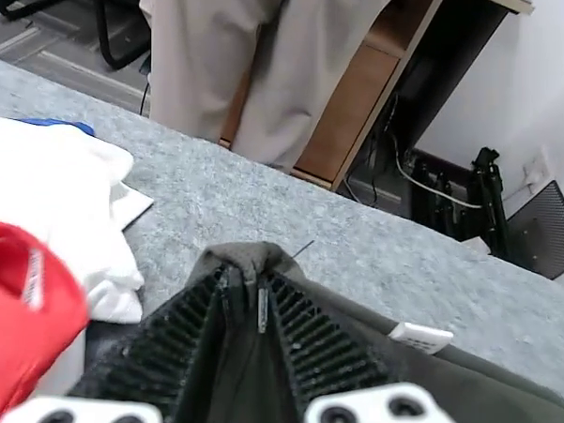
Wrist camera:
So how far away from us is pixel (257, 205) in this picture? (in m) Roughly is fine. 0.31 m
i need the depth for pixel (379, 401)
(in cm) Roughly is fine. 8 cm
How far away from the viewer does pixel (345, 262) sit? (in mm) 295 mm
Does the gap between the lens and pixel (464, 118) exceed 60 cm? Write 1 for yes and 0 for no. 1
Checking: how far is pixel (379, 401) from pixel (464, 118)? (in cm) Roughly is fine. 128 cm
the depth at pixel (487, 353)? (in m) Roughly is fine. 0.27 m
